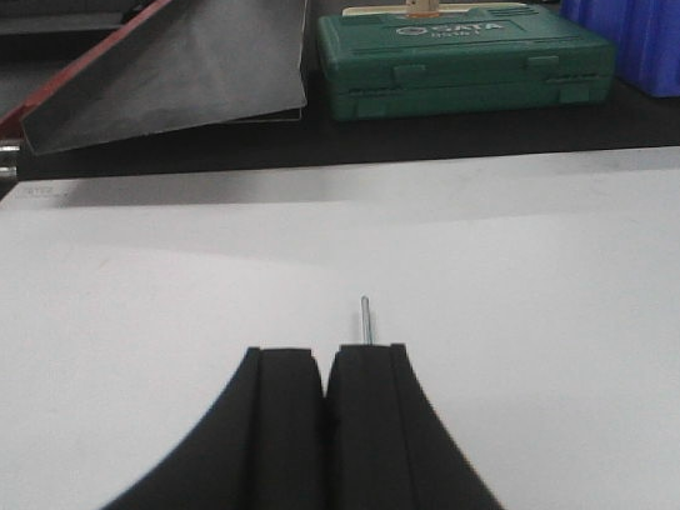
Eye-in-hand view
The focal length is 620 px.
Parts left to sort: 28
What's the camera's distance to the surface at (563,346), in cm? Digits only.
43.7
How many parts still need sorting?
28 parts
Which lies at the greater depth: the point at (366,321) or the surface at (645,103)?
surface at (645,103)
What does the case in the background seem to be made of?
It looks like it is made of hard plastic.
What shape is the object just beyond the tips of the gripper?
It is thin, straight and rod-like.
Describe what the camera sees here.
Two dark gripper fingers reach over a mostly bare white surface, with a thin grey rod showing just past their tips. Behind the surface are a green case, a grey angled panel and part of something blue.
